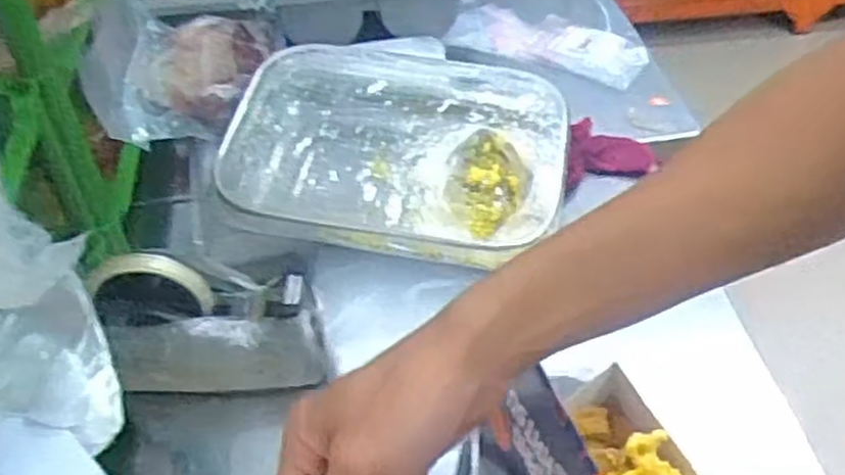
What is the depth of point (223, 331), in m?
0.58
